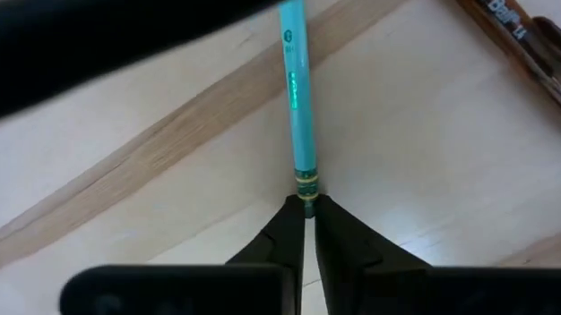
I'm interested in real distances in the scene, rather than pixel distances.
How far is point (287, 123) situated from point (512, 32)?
2.37 inches

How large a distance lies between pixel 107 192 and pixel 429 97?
0.10 m

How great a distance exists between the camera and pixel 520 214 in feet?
0.30

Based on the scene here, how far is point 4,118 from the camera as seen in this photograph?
0.09 m

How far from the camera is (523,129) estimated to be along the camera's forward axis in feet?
0.26

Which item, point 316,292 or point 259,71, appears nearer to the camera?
point 259,71

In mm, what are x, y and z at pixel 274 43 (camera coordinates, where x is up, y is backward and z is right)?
(29, -75, -2)

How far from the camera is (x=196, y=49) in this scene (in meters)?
0.08

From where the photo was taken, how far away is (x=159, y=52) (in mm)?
79

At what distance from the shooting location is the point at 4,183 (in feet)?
0.32

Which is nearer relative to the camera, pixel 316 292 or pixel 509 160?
pixel 509 160

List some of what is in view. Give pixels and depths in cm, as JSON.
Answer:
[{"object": "teal pen", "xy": [296, 95], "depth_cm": 7.9}]

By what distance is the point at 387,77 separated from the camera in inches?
3.01

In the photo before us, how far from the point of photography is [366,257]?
6.2 cm

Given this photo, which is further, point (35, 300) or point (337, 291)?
point (35, 300)

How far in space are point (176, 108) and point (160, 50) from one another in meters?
0.02

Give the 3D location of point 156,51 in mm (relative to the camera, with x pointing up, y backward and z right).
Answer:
(29, -80, -34)

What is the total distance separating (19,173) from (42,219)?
0.061 ft
